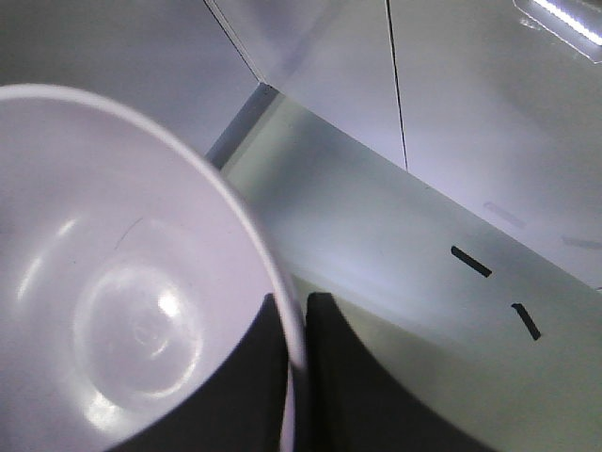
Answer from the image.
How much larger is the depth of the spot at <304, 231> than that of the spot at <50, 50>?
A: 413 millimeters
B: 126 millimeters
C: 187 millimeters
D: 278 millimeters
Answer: A: 413 millimeters
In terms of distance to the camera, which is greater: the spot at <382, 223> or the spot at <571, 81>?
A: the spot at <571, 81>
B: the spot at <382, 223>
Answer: B: the spot at <382, 223>
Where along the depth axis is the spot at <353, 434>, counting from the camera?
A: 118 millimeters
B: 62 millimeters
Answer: B: 62 millimeters
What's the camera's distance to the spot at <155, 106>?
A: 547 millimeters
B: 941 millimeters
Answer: B: 941 millimeters
